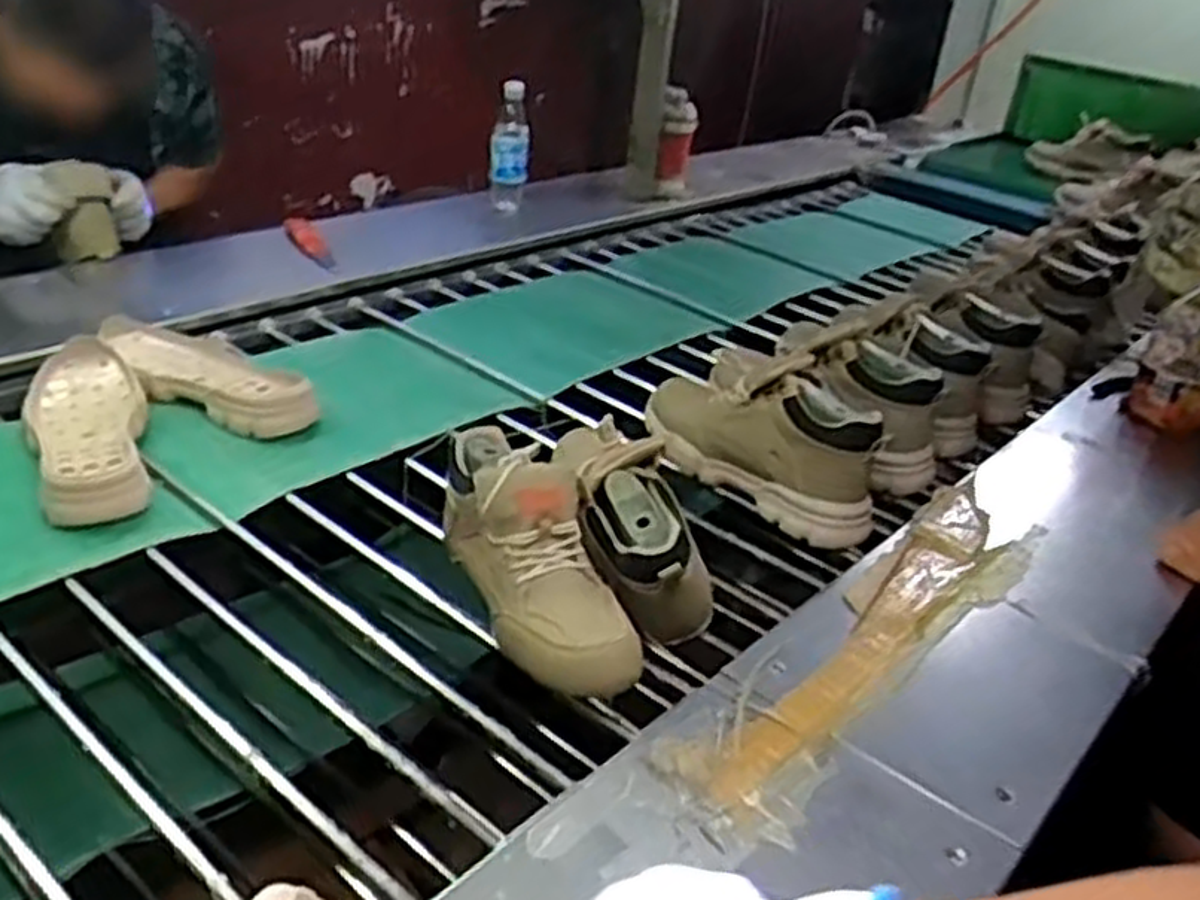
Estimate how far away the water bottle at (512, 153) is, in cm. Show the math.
Edge pixels: (511, 78), (508, 212)
Physical size ~ 21.8 cm
Apparent size = sqrt((511 - 508)**2 + (212 - 78)**2) = 134 px
Focal length ~ 1060 px
Distance = focal length * physical size / apparent size = 1060 * 21.8 / 134 = 172.4 cm
